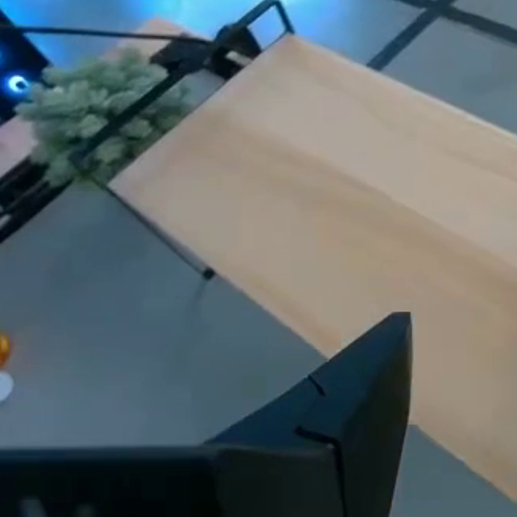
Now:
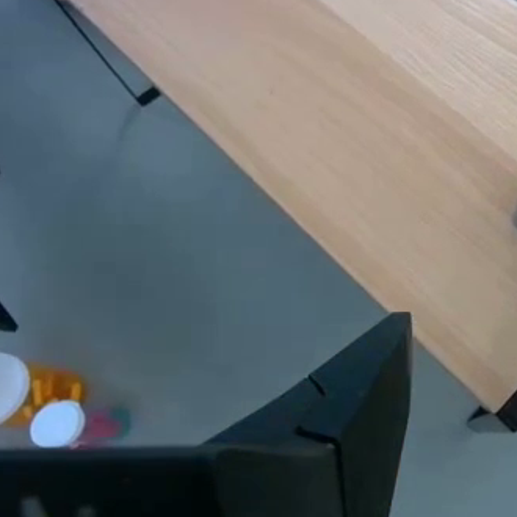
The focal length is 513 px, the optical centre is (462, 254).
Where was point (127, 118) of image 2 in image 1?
[195, 291]
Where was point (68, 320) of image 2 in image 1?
hidden
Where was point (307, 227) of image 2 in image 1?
hidden
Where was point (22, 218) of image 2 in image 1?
[117, 399]
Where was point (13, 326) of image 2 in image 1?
hidden
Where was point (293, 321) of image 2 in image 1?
hidden
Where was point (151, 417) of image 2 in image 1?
out of view
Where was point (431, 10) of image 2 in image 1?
[443, 160]
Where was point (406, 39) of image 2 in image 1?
[425, 191]
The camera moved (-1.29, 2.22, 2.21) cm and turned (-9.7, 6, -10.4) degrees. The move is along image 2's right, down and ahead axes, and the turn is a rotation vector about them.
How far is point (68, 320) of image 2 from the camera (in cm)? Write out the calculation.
Match in image 1: hidden, so can't triangulate
Depth ≈ 38.2 cm
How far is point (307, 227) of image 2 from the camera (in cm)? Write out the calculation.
Match in image 1: hidden, so can't triangulate
Depth ≈ 26.2 cm
